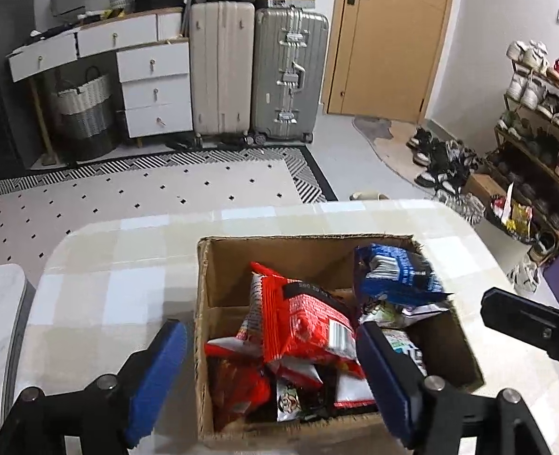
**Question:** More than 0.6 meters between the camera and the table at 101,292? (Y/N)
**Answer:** N

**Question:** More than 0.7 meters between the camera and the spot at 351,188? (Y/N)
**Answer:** Y

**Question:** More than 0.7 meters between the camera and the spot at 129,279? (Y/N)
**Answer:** N

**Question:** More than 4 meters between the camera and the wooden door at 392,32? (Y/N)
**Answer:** N

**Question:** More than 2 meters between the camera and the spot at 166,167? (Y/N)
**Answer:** N

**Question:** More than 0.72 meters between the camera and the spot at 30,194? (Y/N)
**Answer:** Y

